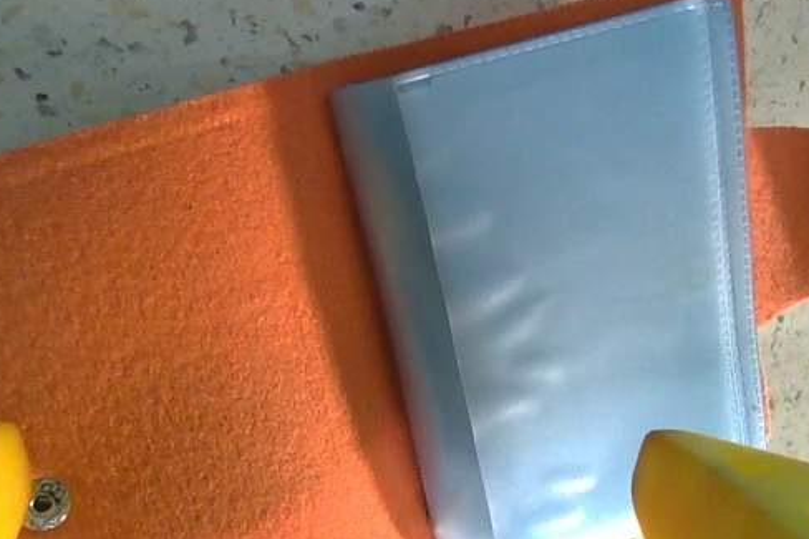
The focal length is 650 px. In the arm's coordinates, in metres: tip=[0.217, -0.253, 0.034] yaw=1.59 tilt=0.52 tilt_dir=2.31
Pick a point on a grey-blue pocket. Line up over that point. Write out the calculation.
Grey-blue pocket: at (569, 310)
Going straight down, the gripper lands at: (288, 416)
Gap right in the image ≈ 0.046 m
Gap up in the image ≈ 0.017 m
Image right, in the arm's axes = (cos(yaw), sin(yaw)) = (cos(1.59), sin(1.59)) = (-0.019, 1.000)
Image up, in the arm's axes = (-sin(yaw), cos(yaw)) = (-1.000, -0.019)
Move = gap right · image right + gap up · image up = 0.046 · (-0.019, 1.000) + 0.017 · (-1.000, -0.019) = (-0.018, 0.046) m
Target = tip + move = (0.217, -0.253) + (-0.018, 0.046) = (0.199, -0.207) m
Distance to move = √((-0.018)² + 0.046²) = 0.049 m
Lined up already (within 0.02 m)? 0.049 ≥ 0.02, so no
